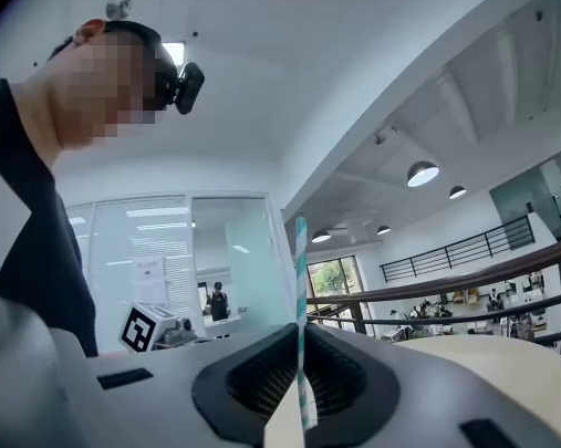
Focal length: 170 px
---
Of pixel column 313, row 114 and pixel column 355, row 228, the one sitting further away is pixel column 355, row 228.
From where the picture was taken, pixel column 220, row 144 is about two hundred nineteen centimetres away.
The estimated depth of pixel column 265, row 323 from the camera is one hundred eighty-eight centimetres.
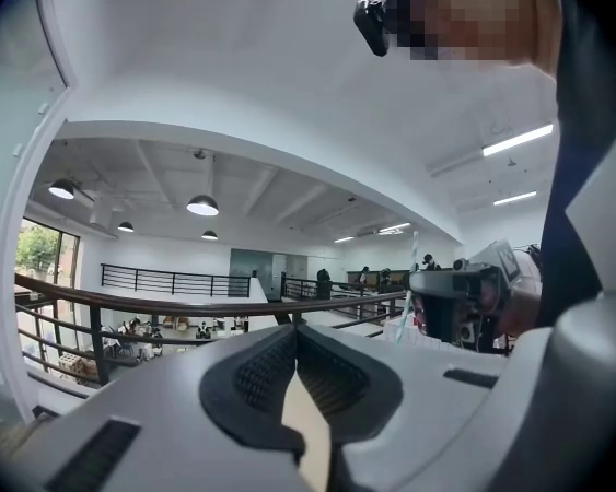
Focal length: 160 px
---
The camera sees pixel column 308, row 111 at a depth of one hundred forty-eight centimetres.
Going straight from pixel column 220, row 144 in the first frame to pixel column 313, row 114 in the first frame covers one hundred thirty-one centimetres.
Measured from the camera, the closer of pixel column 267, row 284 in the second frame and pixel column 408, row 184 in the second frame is pixel column 408, row 184 in the second frame.
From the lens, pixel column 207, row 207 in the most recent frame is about two hundred twenty-six centimetres away.
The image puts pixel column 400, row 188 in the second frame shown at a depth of two hundred twenty-four centimetres.
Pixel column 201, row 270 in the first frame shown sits one hundred ninety-six centimetres from the camera.
